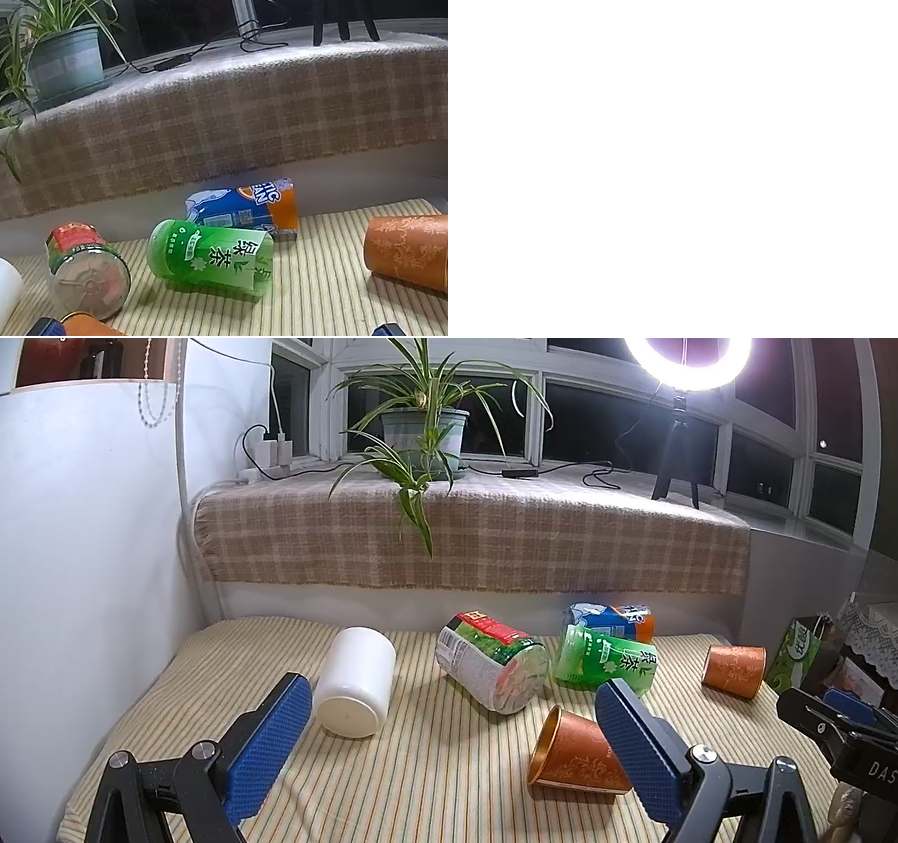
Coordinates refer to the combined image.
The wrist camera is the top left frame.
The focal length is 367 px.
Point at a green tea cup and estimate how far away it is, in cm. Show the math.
Location: (212, 258)
Edges: (205, 286), (214, 226)
Size in the image = sqrt((214 - 205)**2 + (286 - 226)**2) = 61 px
True size ~ 5.9 cm
Distance from the camera = focal length * true size / size in the image = 367 * 5.9 / 61 = 35.5 cm
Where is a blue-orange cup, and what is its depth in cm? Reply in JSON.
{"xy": [247, 206], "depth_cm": 40.4}
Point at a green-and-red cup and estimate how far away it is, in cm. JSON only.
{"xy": [88, 276], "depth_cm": 33.6}
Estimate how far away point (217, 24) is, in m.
1.089
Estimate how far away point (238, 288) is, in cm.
34.2
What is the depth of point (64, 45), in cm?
51.3
